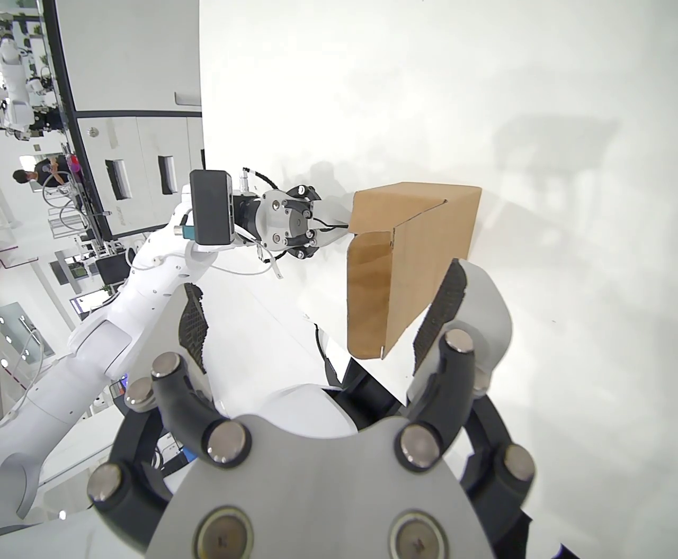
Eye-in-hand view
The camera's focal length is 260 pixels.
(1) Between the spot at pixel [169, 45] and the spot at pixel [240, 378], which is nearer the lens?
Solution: spot at pixel [169, 45]
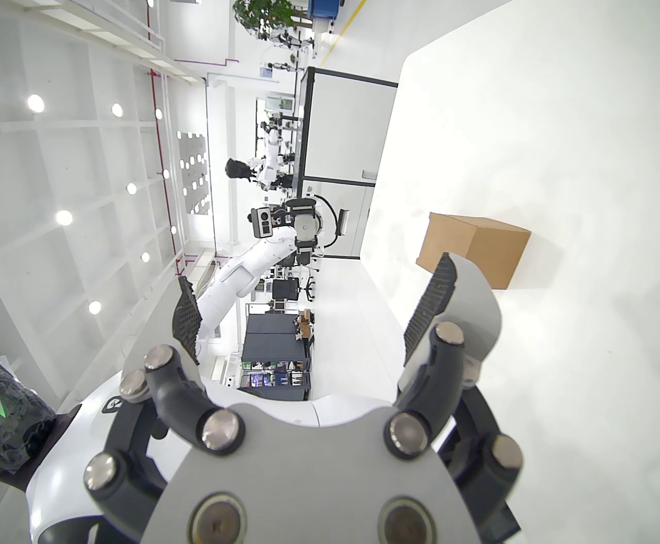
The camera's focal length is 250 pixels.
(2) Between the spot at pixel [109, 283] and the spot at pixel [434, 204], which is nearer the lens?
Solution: spot at pixel [434, 204]
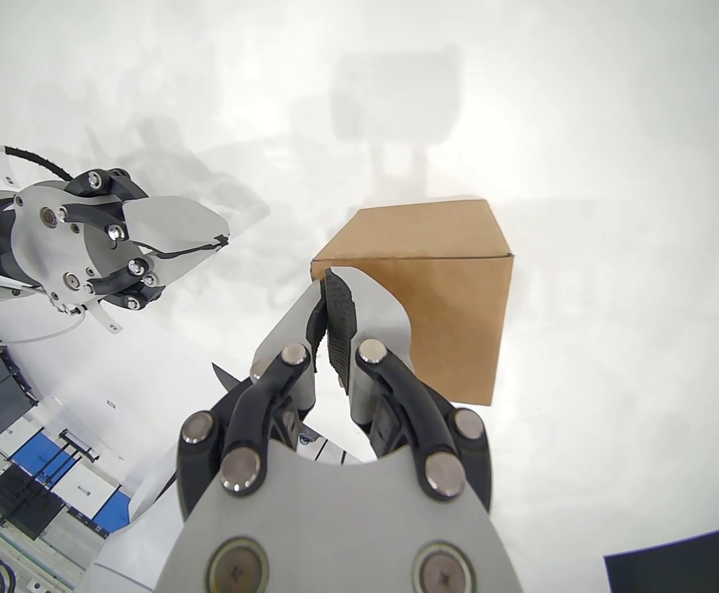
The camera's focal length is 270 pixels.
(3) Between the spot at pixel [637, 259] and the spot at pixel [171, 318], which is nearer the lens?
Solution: spot at pixel [637, 259]
